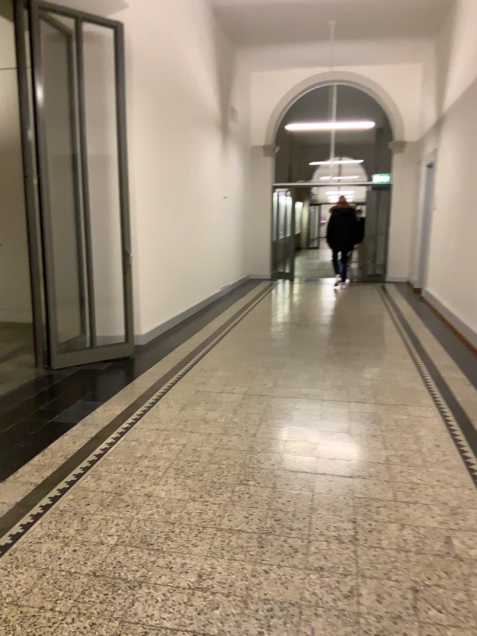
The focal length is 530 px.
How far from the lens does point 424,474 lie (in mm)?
2848

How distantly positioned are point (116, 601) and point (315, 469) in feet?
4.37

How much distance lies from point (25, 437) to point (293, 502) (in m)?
1.75

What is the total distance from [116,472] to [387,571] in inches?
58.4

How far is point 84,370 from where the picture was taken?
475 cm

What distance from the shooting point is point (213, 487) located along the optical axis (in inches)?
107

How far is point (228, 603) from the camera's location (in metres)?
1.89

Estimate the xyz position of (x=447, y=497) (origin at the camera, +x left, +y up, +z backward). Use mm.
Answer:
(-1038, -920, -2617)

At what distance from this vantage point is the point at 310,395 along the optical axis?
411 centimetres

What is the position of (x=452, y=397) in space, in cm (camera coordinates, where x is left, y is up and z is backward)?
(-165, -66, -406)

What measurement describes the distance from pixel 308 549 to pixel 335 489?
20.9 inches

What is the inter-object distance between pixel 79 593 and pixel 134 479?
86cm

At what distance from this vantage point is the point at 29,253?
462cm

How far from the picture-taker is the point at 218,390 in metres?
4.24

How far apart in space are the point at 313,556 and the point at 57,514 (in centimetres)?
118

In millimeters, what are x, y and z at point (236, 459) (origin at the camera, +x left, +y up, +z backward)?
(8, -851, -3027)

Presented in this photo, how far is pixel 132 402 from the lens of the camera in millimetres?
3928

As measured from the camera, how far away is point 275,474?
285cm
